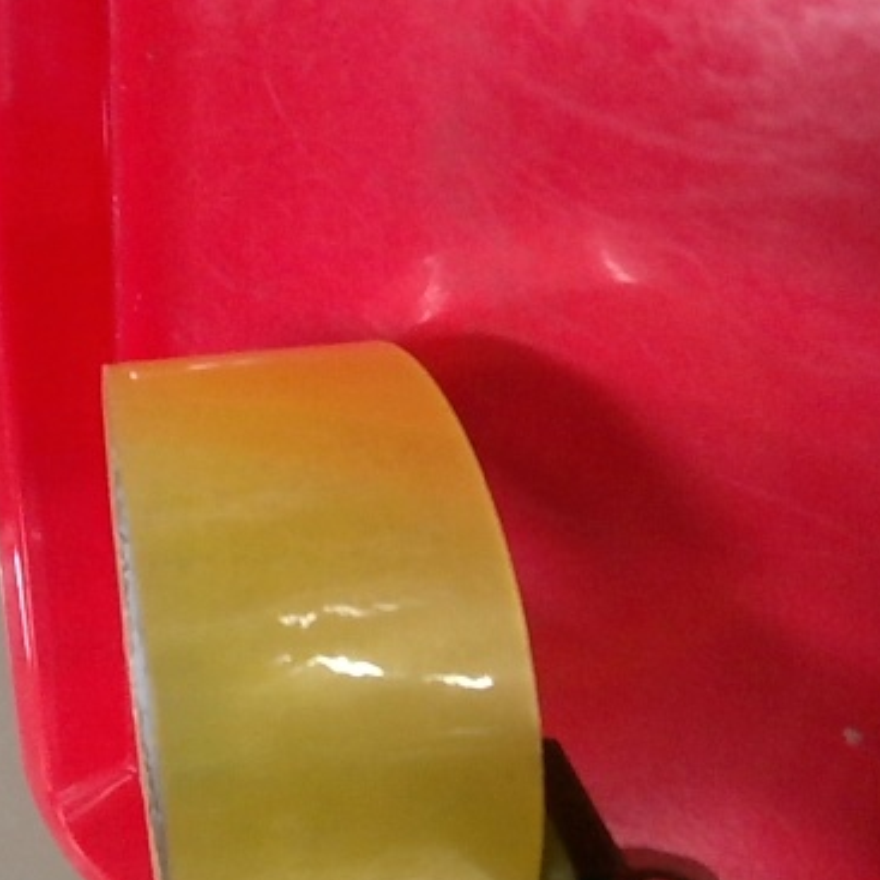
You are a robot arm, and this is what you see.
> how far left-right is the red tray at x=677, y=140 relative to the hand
6.8 cm to the right.
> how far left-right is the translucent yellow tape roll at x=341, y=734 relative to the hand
1.4 cm to the right.
